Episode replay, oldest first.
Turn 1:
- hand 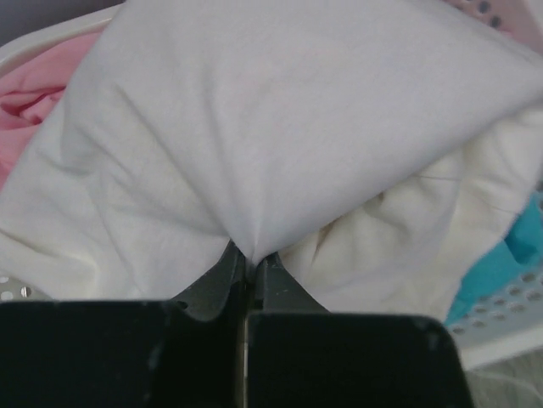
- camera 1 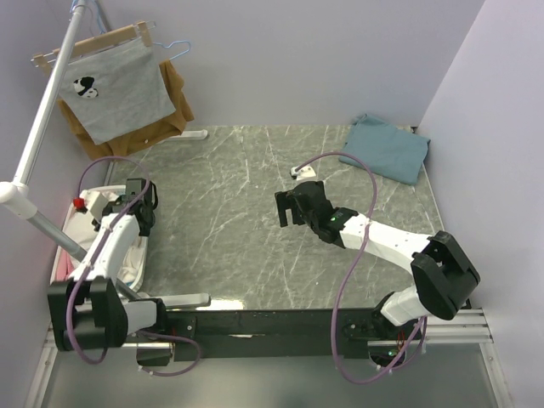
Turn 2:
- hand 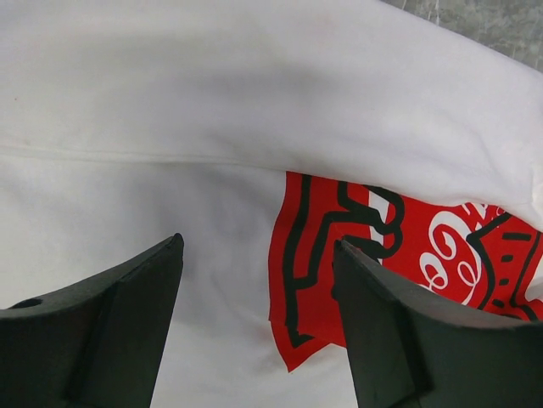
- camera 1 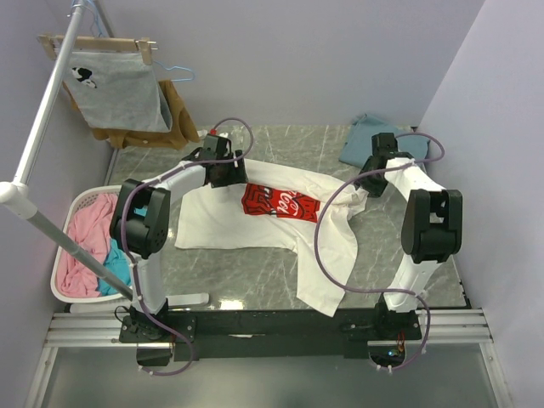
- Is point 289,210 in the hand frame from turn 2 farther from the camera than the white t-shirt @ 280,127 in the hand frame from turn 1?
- Yes.
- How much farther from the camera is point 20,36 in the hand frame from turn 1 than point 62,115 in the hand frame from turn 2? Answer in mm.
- 56 millimetres.
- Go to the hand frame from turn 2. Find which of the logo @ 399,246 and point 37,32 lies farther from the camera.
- The logo @ 399,246.
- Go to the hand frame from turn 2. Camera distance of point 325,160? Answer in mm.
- About 199 millimetres.
